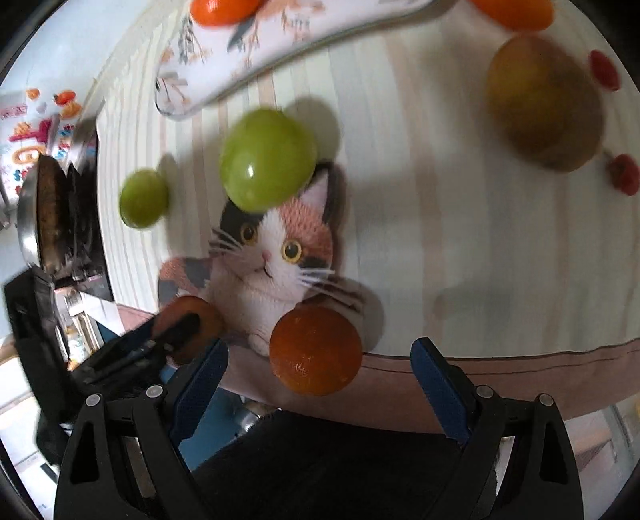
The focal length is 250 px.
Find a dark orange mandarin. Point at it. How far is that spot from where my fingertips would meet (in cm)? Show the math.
Where the fingertips would meet: at (320, 340), depth ≈ 12.9 cm
Dark orange mandarin: at (315, 350), depth ≈ 12.3 cm
Forward = object depth − fingertip depth = 12.3 − 12.9 = -0.6 cm
Right of the fingertips ≈ -0.3 cm
Down from the fingertips ≈ 0.4 cm
Distance = √(forward² + right² + down²) = √((-0.6)² + (-0.3)² + 0.4²) = 0.8 cm
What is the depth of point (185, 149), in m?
0.194
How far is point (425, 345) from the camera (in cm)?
9.8
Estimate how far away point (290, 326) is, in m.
0.134
